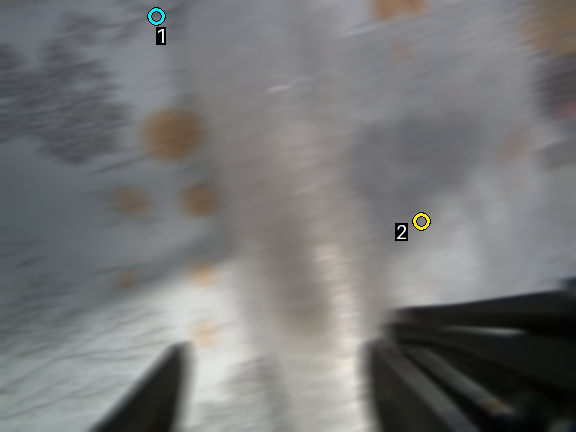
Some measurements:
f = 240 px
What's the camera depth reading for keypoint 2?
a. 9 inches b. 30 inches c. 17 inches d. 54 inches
a. 9 inches
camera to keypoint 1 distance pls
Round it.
5 inches.
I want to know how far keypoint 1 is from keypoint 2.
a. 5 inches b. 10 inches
b. 10 inches
